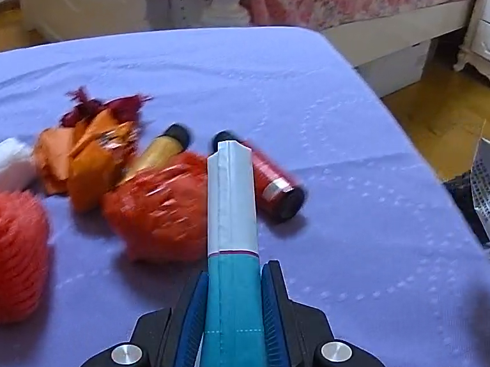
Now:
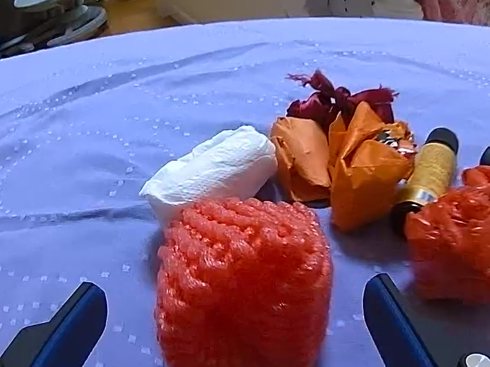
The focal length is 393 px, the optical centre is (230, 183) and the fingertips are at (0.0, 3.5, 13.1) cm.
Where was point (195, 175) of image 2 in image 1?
out of view
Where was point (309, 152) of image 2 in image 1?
[60, 154]
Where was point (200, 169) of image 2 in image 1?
out of view
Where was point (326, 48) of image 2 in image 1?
[115, 63]
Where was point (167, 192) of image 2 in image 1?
out of view
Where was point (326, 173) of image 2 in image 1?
[67, 169]
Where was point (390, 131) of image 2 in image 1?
[112, 132]
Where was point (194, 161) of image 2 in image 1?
out of view
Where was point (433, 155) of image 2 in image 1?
[155, 147]
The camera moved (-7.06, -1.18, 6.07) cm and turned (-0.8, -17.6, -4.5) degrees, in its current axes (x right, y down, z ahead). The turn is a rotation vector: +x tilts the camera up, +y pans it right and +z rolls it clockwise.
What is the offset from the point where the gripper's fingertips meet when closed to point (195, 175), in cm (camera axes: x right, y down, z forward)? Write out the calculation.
In image 1: out of view, so can't triangulate
Depth by eye: about 16.6 cm
Right of the camera = (x - centre x) * depth / focal length = (195 - 230) * 16.6 / 393 = -1.5 cm
Down from the camera = (y - centre y) * depth / focal length = (175 - 183) * 16.6 / 393 = -0.3 cm
From the fingertips = (right, down, depth) - fingertips = (-1.5, -0.3, 16.6) - (0.0, 3.5, 13.1) = (-1.5, -3.8, 3.5) cm
Would closing now pinch that exact spot? no
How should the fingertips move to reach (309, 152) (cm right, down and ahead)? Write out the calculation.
In image 1: (60, 154)
Lens distortion: too large to triangulate
Depth by eye: about 19.7 cm
Right of the camera = (x - centre x) * depth / focal length = (309 - 230) * 19.7 / 393 = 4.0 cm
Down from the camera = (y - centre y) * depth / focal length = (152 - 183) * 19.7 / 393 = -1.6 cm
From the fingertips = (right, down, depth) - fingertips = (4.0, -1.6, 19.7) - (0.0, 3.5, 13.1) = (4.0, -5.1, 6.6) cm
Would closing now pinch that exact spot? no
